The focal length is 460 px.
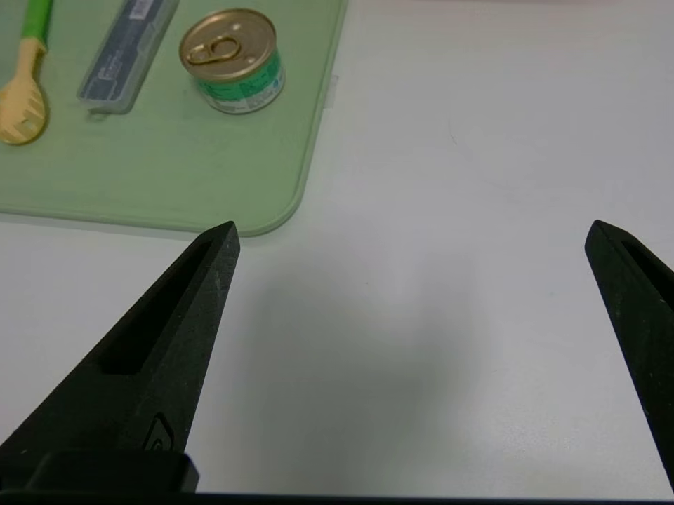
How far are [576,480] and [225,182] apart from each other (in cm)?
26.3

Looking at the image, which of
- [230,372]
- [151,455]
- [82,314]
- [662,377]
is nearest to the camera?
[151,455]

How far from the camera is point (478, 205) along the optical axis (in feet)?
0.91

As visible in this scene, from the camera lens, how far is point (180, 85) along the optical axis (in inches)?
13.67

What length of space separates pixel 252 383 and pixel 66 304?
0.424ft

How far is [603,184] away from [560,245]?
5.3cm

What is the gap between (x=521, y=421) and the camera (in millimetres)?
223

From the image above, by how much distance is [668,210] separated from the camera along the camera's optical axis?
25.7 cm

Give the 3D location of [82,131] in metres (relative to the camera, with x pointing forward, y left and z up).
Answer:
(0.341, 0.182, 0.087)

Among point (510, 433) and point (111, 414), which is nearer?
point (111, 414)

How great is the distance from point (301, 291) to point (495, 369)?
0.382 ft

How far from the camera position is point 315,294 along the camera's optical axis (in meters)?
0.27

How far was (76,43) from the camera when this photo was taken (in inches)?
15.00

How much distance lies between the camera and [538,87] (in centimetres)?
30.7

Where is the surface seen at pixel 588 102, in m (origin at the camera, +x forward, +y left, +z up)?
(0.296, -0.171, 0.102)

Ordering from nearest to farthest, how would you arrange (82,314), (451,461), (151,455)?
1. (151,455)
2. (451,461)
3. (82,314)

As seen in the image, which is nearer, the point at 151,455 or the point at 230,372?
the point at 151,455

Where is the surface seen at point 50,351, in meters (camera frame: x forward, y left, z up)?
(0.276, 0.166, -0.057)

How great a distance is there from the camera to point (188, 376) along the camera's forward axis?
8.9cm

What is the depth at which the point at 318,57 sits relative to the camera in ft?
1.12

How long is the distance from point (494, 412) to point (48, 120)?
364 mm

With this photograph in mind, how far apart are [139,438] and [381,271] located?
0.677 feet

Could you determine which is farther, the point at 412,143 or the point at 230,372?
the point at 412,143
